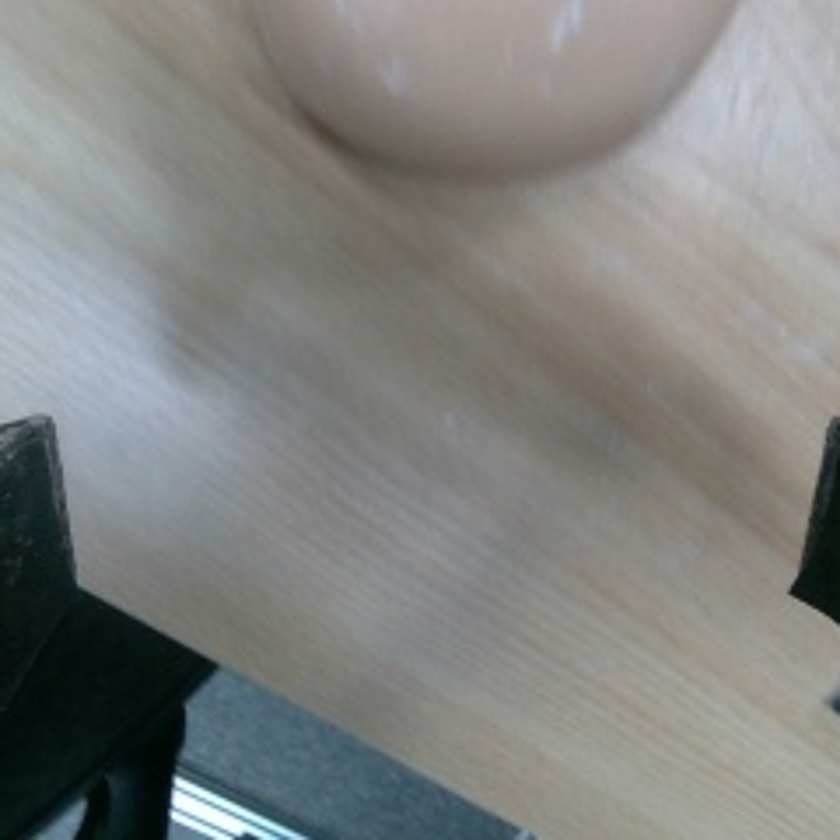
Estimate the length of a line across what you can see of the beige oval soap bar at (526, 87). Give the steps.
True span: about 4.5 cm
Endpoints: (288, 87), (680, 87)
Span in the image = 680 - 288 = 392 px
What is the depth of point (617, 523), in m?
0.13
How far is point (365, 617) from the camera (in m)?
0.14
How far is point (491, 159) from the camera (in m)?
0.09
